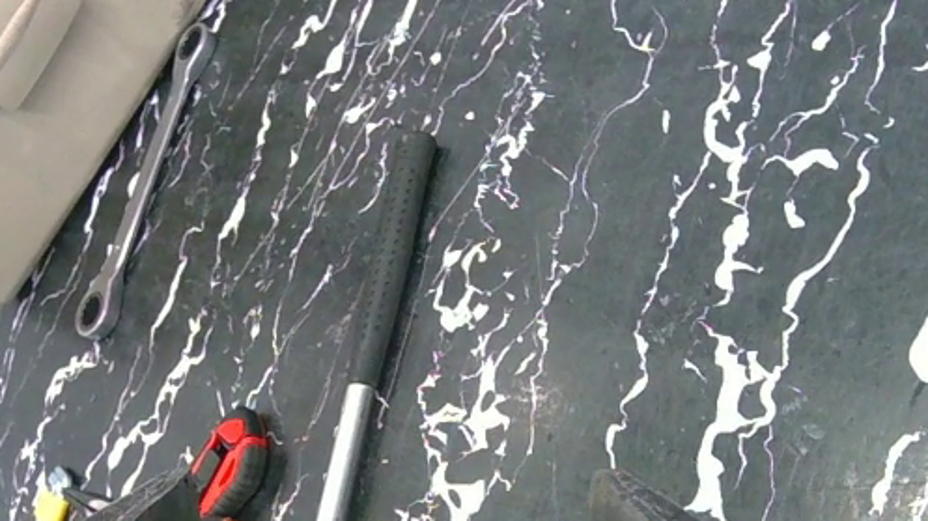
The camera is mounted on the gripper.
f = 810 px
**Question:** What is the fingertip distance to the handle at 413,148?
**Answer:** 0.275 m

